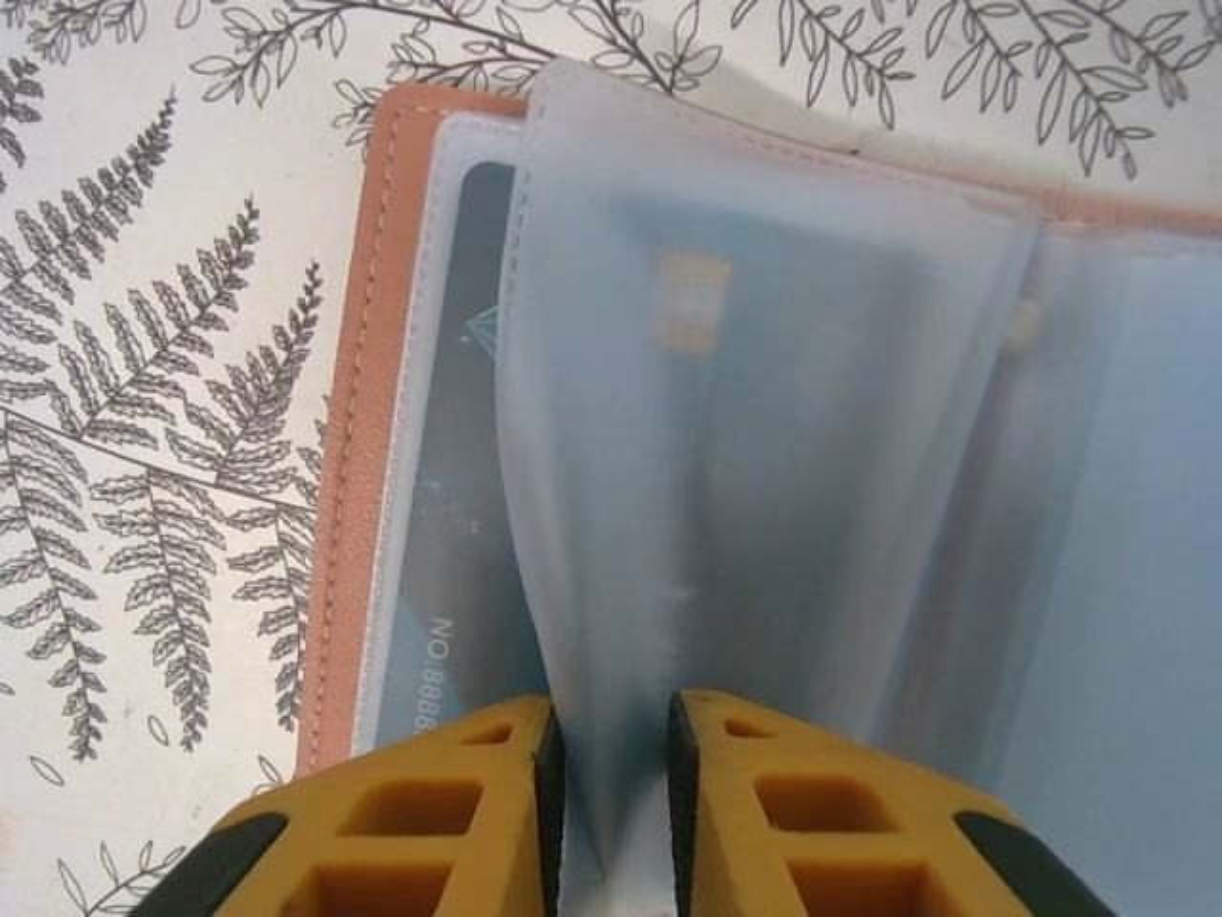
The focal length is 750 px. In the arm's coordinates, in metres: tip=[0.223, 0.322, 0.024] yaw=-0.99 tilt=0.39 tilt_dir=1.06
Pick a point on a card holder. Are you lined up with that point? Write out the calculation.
Card holder: at (348, 461)
Where the gripper would land: (617, 731)
Offset right in the image ≈ -0.039 m
Offset up in the image ≈ 0.032 m
Image right, in the arm's axes = (cos(yaw), sin(yaw)) = (cos(-0.99), sin(-0.99)) = (0.549, -0.836)
Image up, in the arm's axes = (-sin(yaw), cos(yaw)) = (0.836, 0.549)
Move = offset right × image right + offset up × image up = -0.039 × (0.549, -0.836) + 0.032 × (0.836, 0.549) = (0.005, 0.050) m
Goal = tip + move = (0.223, 0.322) + (0.005, 0.050) = (0.228, 0.372) m
Length of the move = √(0.005² + 0.050²) = 0.050 m
Lined up (within 0.02 m)? 0.050 ≥ 0.02, so no
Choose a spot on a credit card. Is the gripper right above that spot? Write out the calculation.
Credit card: at (443, 497)
Where the gripper would land: (617, 731)
Offset right in the image ≈ -0.023 m
Offset up in the image ≈ 0.029 m
Image right, in the arm's axes = (cos(yaw), sin(yaw)) = (cos(-0.99), sin(-0.99)) = (0.549, -0.836)
Image up, in the arm's axes = (-sin(yaw), cos(yaw)) = (0.836, 0.549)
Move = offset right × image right + offset up × image up = -0.023 × (0.549, -0.836) + 0.029 × (0.836, 0.549) = (0.012, 0.035) m
Goal = tip + move = (0.223, 0.322) + (0.012, 0.035) = (0.235, 0.357) m
Length of the move = √(0.012² + 0.035²) = 0.037 m
Lined up (within 0.02 m)? 0.037 ≥ 0.02, so no
